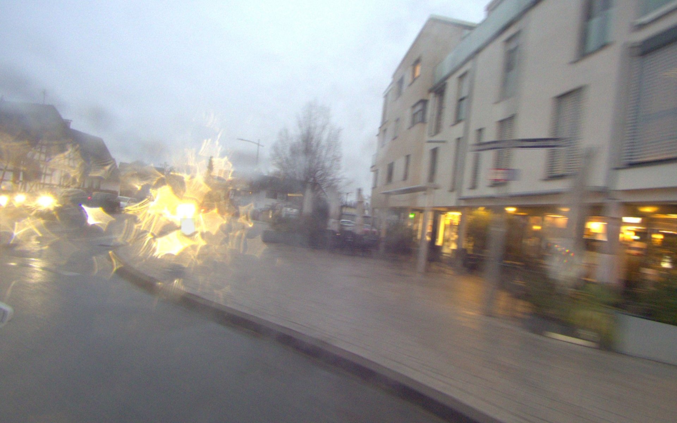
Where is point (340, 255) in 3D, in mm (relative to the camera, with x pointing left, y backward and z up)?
(0, -14817, -1415)

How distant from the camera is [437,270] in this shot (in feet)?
43.9

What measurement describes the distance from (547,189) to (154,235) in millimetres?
15334

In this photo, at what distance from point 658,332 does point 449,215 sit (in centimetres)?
1614

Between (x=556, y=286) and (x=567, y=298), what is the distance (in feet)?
0.83

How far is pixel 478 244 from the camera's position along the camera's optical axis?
15706 millimetres

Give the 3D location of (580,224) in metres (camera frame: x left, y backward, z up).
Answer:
(-3.92, -5.67, -0.06)

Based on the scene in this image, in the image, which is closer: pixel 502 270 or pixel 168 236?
pixel 502 270

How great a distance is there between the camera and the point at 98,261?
27.0 ft

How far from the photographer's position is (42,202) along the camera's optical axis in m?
16.2

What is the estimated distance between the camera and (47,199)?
16.5m

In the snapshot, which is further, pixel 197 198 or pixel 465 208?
pixel 197 198

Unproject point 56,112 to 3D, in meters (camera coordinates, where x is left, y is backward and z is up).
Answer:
(26.60, -32.66, 9.82)

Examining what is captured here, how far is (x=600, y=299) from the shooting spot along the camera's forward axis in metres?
5.24

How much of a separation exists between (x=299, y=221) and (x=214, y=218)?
1359 inches

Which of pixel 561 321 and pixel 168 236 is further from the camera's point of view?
pixel 168 236

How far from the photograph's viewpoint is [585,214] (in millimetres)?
5662

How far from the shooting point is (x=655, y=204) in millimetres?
7726

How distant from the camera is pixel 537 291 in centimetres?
551

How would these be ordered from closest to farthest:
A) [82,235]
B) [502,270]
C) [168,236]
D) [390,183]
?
[502,270] → [82,235] → [168,236] → [390,183]

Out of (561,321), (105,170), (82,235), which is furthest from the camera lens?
(105,170)

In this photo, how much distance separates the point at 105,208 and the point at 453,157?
29773 mm

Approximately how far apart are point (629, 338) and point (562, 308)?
3.24ft
